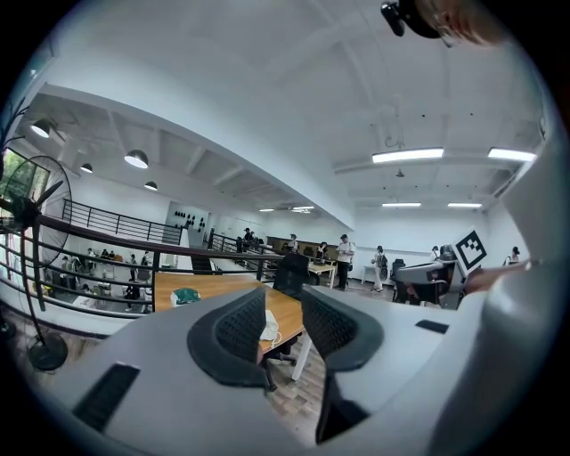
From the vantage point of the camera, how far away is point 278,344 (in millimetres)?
518

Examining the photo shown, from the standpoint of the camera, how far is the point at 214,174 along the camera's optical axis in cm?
517.7

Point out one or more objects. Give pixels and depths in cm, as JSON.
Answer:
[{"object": "distant bag", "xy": [272, 327], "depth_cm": 56.5}]

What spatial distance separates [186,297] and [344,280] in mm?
4505

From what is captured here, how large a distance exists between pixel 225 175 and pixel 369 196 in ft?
19.068

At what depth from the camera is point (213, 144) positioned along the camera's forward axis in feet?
4.192

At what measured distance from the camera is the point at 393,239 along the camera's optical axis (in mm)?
4367

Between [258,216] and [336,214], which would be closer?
[336,214]

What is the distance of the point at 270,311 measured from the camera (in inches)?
30.79

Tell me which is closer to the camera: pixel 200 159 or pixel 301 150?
pixel 301 150

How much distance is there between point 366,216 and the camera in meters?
5.213

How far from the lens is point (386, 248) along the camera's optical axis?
446.0 cm

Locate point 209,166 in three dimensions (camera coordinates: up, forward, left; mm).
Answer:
(2200, 4591, 2843)

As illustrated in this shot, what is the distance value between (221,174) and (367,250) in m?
6.848

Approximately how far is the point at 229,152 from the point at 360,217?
18.509 feet

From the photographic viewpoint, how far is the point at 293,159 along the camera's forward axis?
2307 millimetres

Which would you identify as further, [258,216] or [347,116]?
[258,216]

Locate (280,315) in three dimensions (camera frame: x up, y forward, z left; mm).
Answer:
(-602, 765, 20)
